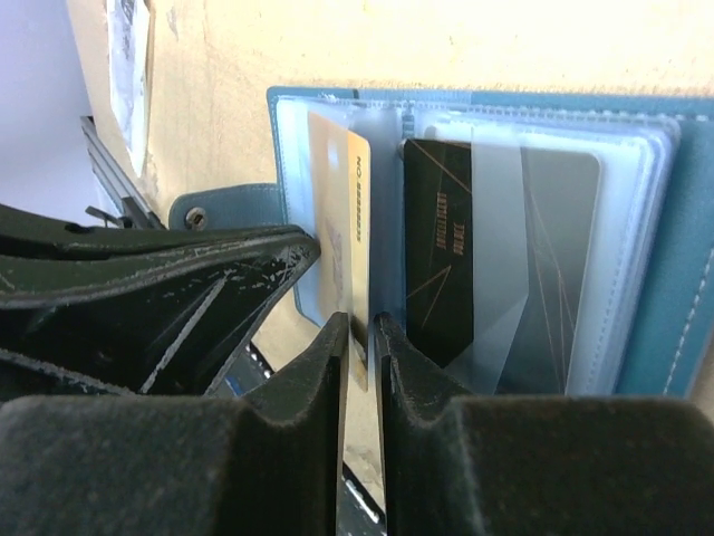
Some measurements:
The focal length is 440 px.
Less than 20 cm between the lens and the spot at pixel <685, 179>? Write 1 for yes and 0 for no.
1

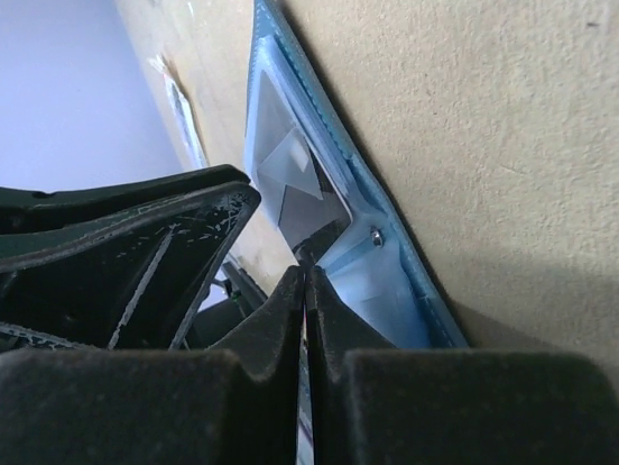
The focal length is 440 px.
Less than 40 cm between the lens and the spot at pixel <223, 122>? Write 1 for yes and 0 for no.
1

